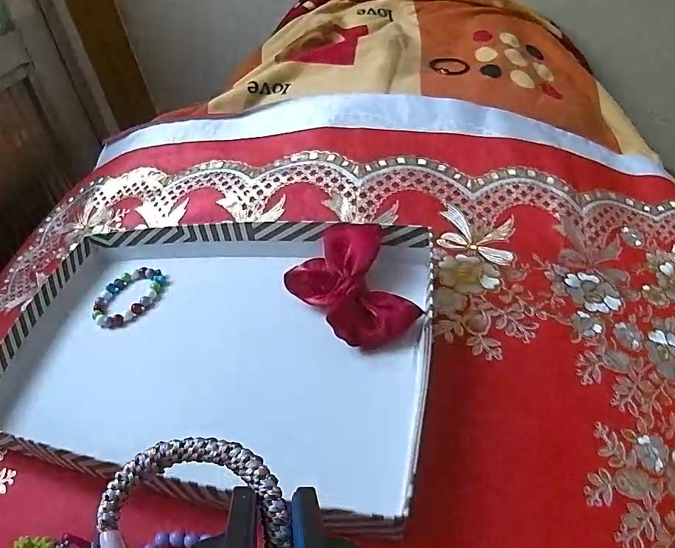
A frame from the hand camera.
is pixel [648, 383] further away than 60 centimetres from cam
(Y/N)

N.

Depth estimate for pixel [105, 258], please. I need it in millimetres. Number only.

420

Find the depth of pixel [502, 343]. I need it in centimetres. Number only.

29.9

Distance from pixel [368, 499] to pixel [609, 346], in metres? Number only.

0.208

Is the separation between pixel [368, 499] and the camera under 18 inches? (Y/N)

Y.

